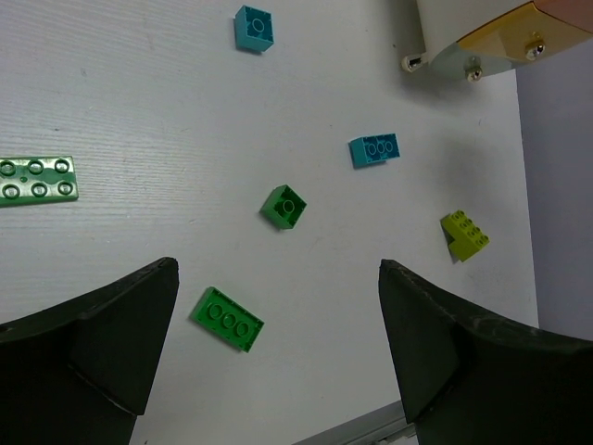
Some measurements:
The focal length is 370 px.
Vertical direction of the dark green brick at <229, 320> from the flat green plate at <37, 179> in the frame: down
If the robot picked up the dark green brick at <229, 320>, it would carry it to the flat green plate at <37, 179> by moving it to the left in the frame.
